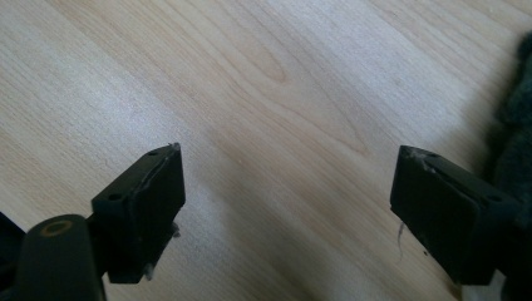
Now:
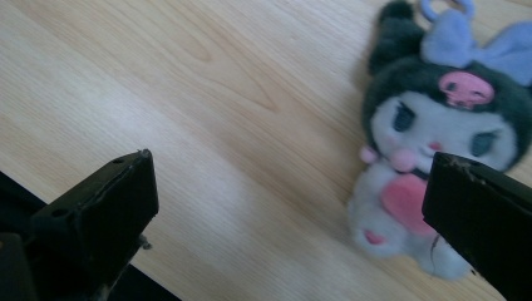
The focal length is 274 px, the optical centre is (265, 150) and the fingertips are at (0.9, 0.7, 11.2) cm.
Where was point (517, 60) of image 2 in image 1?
out of view
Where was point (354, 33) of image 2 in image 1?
[482, 62]
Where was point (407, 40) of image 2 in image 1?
out of view
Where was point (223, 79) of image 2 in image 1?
[301, 107]
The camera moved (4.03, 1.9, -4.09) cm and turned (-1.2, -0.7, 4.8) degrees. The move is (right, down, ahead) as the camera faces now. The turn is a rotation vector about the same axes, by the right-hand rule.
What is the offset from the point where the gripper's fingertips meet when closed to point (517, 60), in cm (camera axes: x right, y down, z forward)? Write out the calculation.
Same point in image 1: out of view, so can't triangulate
Depth by eye ≈ 11.8 cm
Right of the camera = (x − centre x) × depth ÷ focal length = (517 − 265) × 11.8 ÷ 274 = 10.9 cm
Down from the camera = (y − centre y) × depth ÷ focal length = (60 − 150) × 11.8 ÷ 274 = -3.9 cm
Offset = (right, down, depth) − fingertips = (10.9, -3.9, 11.8) − (0.9, 0.7, 11.2) = (10.0, -4.6, 0.6) cm
Would the fingertips close on that exact spot? no
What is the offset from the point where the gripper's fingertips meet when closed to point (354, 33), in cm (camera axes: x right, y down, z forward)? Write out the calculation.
Same point in image 1: (482, 62)
Lens distortion: small
Corrected for the turn = (482, 62) rotated by (1.2, 0.7, -4.8) degrees = (481, 36)
Disparity in x = 481 − 354 = 127 px
Pixels from centre = 481 − 265 = 216 px
Depth = (focal length × move right − pixels from centre × move ahead) ÷ disparity = (274 × 4.03 − 216 × (-4.09)) ÷ 127 = (1104.22 − (-883.44)) ÷ 127 = 1987.66 ÷ 127 = 15.7 cm
Right of the camera = (x − centre x) × depth ÷ focal length = (354 − 265) × 15.7 ÷ 274 = 5.1 cm
Down from the camera = (y − centre y) × depth ÷ focal length = (33 − 150) × 15.7 ÷ 274 = -6.7 cm
Offset = (right, down, depth) − fingertips = (5.1, -6.7, 15.7) − (0.9, 0.7, 11.2) = (4.2, -7.4, 4.5) cm
Would the fingertips close on that exact spot? no
